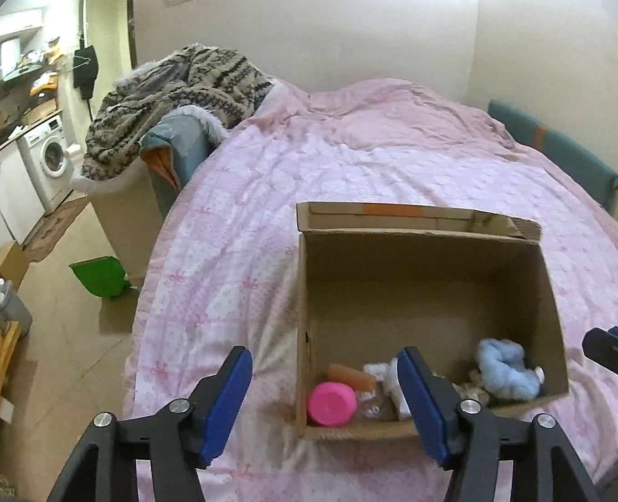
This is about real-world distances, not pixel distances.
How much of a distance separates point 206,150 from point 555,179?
117.2 centimetres

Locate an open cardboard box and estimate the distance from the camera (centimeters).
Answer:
(424, 257), 29.6 centimeters

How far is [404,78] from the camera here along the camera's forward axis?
144.5cm

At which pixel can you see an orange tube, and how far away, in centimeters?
[349,374], 26.4 centimeters

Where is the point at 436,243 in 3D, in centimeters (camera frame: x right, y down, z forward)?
(13.2, -1.0, 27.0)

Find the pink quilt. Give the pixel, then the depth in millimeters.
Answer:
(373, 175), 719 millimeters

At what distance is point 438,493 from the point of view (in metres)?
0.18

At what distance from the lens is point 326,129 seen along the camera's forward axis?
1.03m

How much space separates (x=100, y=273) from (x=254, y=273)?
2.863 ft

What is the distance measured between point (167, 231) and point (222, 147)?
0.29 metres

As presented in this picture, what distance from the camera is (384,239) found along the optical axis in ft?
0.89

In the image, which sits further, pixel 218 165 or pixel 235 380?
pixel 218 165

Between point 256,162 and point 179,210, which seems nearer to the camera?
point 179,210

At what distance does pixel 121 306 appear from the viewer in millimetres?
965

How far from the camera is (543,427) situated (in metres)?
0.05

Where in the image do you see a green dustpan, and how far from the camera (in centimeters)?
[100, 279], 89.5 centimeters

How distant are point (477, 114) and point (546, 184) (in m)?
0.67

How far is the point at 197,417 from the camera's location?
0.07 m

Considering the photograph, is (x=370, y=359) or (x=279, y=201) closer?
(x=370, y=359)

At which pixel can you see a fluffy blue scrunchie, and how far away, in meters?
(505,371), 0.220 meters

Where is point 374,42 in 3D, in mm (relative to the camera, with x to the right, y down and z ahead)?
(361, -1256, 1303)

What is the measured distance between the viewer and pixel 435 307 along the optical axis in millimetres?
327

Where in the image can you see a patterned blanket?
[176,89]
